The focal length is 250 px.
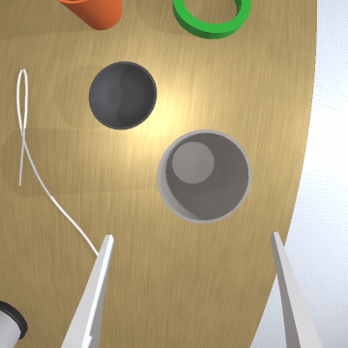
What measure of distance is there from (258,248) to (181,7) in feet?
1.155

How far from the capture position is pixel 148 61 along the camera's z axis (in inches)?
11.64

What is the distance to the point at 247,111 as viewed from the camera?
31.1 centimetres

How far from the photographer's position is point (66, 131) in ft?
1.010

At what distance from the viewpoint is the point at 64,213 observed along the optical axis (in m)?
0.323

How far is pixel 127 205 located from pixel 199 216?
0.127 metres

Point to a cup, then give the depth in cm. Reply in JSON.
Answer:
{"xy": [204, 176], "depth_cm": 32.0}

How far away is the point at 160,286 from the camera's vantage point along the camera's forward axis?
1.157 ft

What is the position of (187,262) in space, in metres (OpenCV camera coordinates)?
(0.018, 0.128, 0.346)

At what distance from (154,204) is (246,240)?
14.2 centimetres

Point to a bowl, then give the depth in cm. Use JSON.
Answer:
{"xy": [123, 95], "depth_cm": 29.9}

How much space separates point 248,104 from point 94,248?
0.957ft

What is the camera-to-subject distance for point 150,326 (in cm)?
36.7

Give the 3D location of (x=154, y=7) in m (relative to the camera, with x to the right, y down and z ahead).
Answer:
(-0.030, -0.222, 0.282)

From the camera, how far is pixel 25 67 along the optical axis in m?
0.289

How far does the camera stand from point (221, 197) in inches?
10.08

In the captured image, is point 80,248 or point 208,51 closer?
point 208,51
